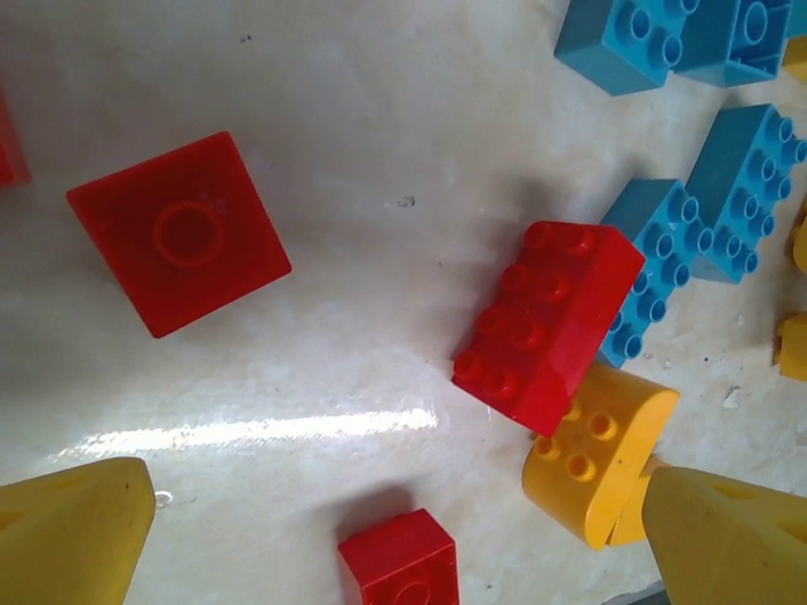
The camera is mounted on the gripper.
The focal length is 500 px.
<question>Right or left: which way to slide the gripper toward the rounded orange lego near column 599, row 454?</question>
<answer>right</answer>
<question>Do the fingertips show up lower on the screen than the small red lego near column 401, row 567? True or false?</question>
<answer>false</answer>
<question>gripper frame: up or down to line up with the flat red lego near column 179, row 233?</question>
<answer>up</answer>
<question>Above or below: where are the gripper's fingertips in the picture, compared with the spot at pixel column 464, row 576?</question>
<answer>above</answer>
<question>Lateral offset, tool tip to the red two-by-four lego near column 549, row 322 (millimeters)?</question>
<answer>right: 44 mm</answer>
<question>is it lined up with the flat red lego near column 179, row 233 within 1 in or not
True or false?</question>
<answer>false</answer>
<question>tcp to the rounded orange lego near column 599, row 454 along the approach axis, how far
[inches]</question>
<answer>around 2.4 in</answer>
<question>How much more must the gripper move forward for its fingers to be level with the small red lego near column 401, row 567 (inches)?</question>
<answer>around 1.0 in</answer>
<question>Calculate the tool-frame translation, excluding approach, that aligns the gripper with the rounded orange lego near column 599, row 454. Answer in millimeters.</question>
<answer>right: 69 mm; down: 48 mm</answer>
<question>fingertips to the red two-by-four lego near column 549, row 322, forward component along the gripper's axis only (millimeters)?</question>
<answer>around 60 mm</answer>
